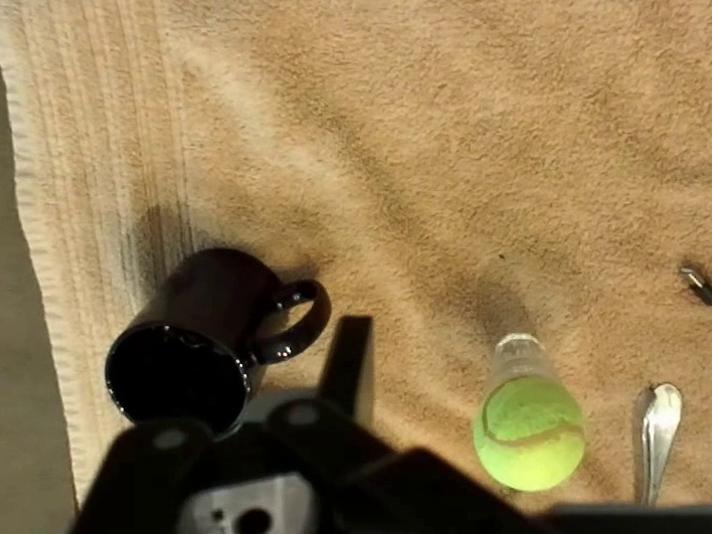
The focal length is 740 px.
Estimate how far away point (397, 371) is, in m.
0.508
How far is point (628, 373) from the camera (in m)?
0.498
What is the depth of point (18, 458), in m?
1.663
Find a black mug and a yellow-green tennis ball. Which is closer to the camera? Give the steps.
Black mug: at (189, 355), depth ≈ 45.2 cm
Yellow-green tennis ball: at (529, 423), depth ≈ 39.8 cm
Depths: 39.8 < 45.2
Closer: yellow-green tennis ball
